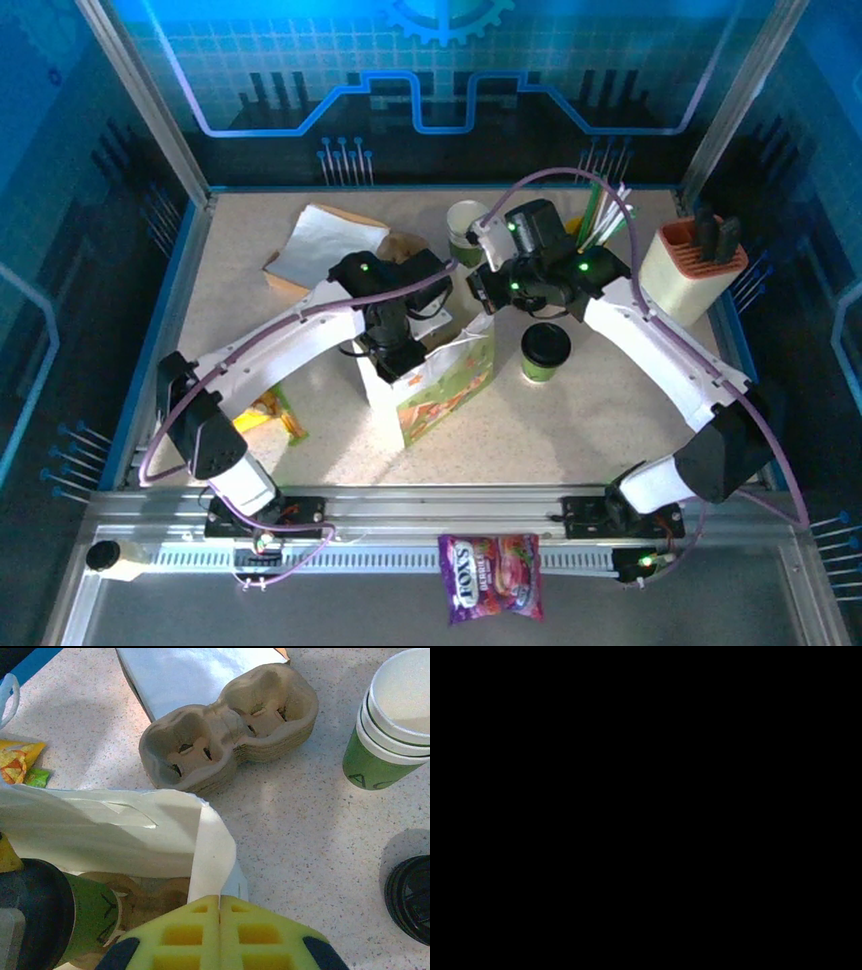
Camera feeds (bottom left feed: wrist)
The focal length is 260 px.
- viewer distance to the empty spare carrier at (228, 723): 30.5 centimetres
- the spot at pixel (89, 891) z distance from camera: 21.6 centimetres
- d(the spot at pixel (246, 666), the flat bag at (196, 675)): 7.7 centimetres
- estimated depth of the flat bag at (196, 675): 39.4 centimetres
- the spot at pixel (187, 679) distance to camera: 39.5 centimetres
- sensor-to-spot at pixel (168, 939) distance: 7.0 centimetres
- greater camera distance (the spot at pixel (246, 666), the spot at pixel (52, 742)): the spot at pixel (52, 742)
